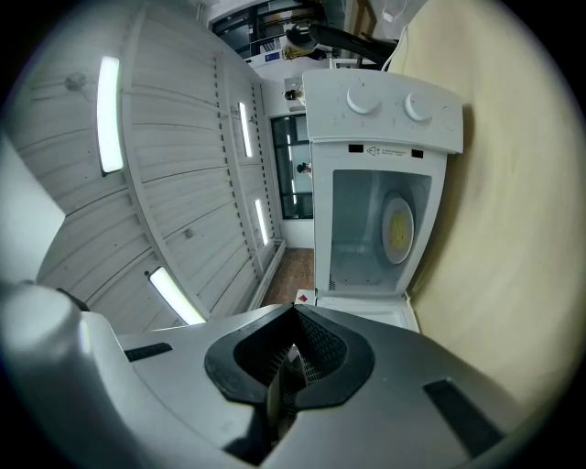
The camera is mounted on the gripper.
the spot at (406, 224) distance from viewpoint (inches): 5.8
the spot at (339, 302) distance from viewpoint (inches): 7.4
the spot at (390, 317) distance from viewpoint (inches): 6.0
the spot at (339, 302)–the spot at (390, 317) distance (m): 0.078
